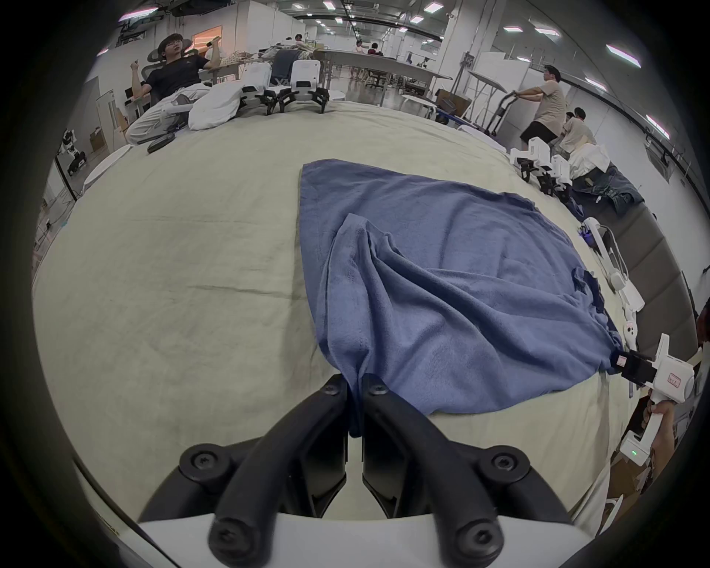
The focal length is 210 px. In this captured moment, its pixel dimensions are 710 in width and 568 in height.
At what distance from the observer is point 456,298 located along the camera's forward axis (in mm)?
170

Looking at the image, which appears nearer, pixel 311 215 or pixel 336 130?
pixel 311 215

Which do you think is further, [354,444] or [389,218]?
[389,218]

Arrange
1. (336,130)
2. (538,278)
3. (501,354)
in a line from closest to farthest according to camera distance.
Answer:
1. (501,354)
2. (538,278)
3. (336,130)

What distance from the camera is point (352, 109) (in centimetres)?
53.3

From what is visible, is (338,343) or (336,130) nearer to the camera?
(338,343)

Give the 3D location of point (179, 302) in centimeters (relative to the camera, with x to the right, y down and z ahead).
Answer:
(-15.8, 1.7, 14.4)

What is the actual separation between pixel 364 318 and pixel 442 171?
1.201 ft

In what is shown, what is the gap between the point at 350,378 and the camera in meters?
0.113

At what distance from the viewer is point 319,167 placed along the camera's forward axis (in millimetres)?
269

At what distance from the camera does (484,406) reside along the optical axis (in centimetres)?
13.5

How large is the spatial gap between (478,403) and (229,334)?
0.684 ft

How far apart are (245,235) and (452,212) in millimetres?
263

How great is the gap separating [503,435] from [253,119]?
2.526 ft

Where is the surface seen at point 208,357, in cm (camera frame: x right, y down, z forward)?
(-11.3, 5.6, 12.8)

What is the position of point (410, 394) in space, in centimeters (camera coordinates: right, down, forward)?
(3.9, 7.8, 13.1)

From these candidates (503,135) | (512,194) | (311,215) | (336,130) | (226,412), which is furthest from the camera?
(503,135)

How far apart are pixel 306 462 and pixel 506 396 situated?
0.179 metres

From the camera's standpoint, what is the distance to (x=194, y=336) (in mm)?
133

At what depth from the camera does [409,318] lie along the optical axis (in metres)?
0.157

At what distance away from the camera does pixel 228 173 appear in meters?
0.251

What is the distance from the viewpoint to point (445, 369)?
5.65 inches

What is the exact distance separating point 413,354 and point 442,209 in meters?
0.212
